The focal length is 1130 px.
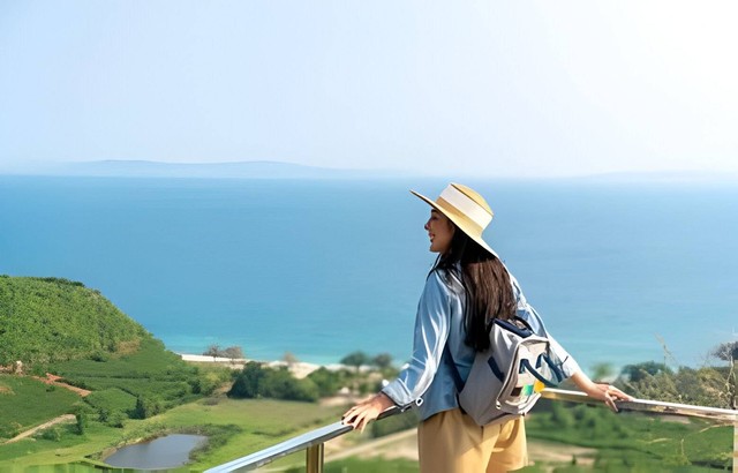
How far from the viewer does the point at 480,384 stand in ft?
7.45

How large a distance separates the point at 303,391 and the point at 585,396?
43.5 feet

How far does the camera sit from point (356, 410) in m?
2.19

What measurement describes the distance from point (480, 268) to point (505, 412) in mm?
295

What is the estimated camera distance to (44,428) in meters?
15.6

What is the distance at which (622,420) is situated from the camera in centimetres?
263

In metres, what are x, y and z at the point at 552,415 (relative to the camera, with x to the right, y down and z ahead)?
(0.43, 0.42, 2.67)

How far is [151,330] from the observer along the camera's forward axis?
1669 centimetres

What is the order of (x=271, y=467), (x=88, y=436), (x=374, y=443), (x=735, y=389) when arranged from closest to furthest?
1. (x=271, y=467)
2. (x=374, y=443)
3. (x=735, y=389)
4. (x=88, y=436)

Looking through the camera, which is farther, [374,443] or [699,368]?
[699,368]

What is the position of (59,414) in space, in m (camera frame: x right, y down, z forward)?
(-4.31, 2.48, 15.79)

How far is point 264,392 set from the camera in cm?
1558

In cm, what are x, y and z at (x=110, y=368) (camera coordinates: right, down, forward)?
(-379, 193, 1661)

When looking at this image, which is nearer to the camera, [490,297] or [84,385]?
[490,297]

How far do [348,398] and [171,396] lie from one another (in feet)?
8.24

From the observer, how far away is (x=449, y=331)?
7.53 ft

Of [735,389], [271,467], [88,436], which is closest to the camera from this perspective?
[271,467]

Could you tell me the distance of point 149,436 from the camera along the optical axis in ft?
51.5

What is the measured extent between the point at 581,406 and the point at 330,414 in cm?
1348

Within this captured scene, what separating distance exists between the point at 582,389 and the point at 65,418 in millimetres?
14144

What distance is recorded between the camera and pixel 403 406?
2.38 metres

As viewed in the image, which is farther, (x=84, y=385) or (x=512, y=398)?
(x=84, y=385)

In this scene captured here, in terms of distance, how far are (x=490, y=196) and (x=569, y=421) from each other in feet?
48.4
